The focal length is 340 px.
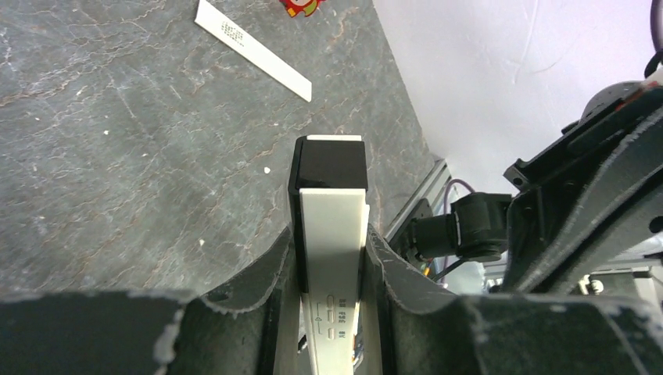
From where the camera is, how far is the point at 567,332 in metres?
0.03

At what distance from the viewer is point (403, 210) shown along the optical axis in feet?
1.79

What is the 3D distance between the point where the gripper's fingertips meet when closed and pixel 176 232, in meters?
0.14

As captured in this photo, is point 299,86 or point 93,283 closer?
point 93,283

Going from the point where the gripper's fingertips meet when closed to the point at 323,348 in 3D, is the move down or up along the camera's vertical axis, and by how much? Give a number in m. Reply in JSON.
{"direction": "down", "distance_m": 0.054}

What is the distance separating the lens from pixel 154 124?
0.796 ft

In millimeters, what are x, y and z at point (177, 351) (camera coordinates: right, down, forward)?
(-16, 16, 33)

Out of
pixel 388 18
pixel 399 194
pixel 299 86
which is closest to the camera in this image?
pixel 299 86

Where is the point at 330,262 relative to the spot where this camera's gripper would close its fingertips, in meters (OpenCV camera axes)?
(0.000, 0.005, -0.038)

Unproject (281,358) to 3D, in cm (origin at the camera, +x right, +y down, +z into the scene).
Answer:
(-1.2, 3.8, 7.5)

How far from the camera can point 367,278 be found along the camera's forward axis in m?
0.10

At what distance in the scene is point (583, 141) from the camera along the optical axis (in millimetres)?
190

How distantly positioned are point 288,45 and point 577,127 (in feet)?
1.03

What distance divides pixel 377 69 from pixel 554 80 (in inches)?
13.24

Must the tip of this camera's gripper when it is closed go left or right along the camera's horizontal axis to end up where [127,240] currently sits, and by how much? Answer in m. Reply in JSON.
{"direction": "left", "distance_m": 0.130}

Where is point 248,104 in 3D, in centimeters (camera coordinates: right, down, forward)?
(-8.5, -8.0, 32.2)

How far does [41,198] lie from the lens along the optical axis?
18.2 centimetres

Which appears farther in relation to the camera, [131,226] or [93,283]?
[131,226]

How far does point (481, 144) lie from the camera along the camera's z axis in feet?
2.39

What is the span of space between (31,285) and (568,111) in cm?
77.7

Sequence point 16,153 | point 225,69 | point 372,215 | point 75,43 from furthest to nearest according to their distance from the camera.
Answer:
point 372,215
point 225,69
point 75,43
point 16,153

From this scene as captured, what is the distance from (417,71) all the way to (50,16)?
0.64 metres

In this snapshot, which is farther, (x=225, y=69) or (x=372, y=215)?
(x=372, y=215)

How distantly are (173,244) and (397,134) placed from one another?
45.0 centimetres

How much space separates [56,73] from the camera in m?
0.20

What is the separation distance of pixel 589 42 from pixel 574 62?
0.119ft

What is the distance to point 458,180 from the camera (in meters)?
0.78
